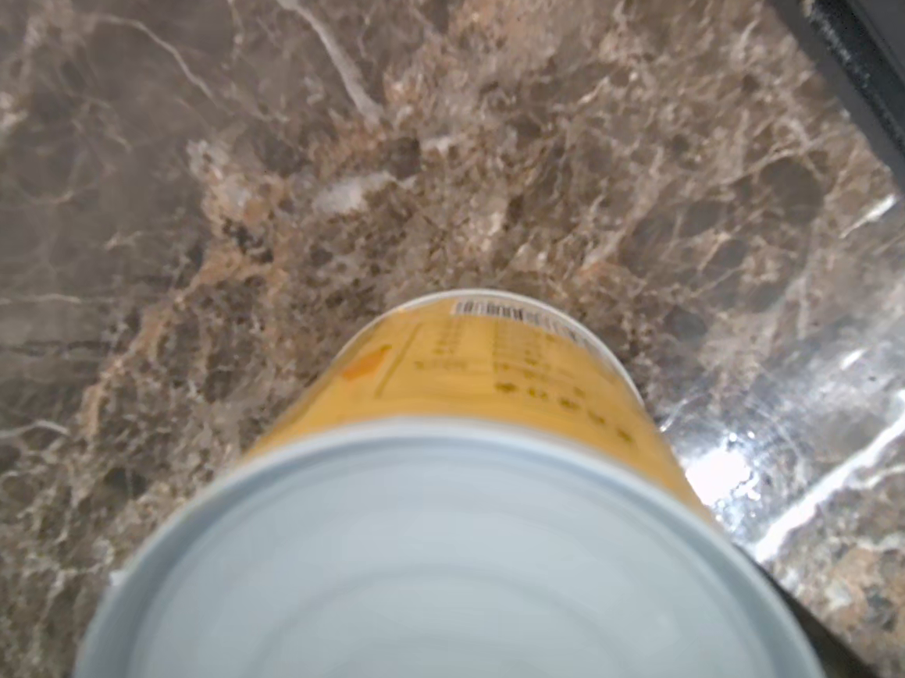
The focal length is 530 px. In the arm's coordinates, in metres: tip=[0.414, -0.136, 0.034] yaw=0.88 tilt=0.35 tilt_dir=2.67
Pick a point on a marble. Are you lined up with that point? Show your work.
Marble: at (48, 136)
Spot straight below the gripper: (473, 511)
Offset right in the picture ≈ -0.087 m
Offset up in the picture ≈ 0.075 m
Picture right, in the arm's axes = (cos(yaw), sin(yaw)) = (cos(0.88), sin(0.88)) = (0.637, 0.771)
Picture up, in the arm's axes = (-sin(yaw), cos(yaw)) = (-0.771, 0.637)
Move = offset right * picture right + offset up * picture up = -0.087 * (0.637, 0.771) + 0.075 * (-0.771, 0.637) = (-0.113, -0.019) m
New position = tip + move = (0.414, -0.136) + (-0.113, -0.019) = (0.301, -0.155) m
Distance to move = sqrt((-0.113)^2 + (-0.019)^2) = 0.115 m
Lined up (within 0.02 m)? 0.115 >= 0.02, so no
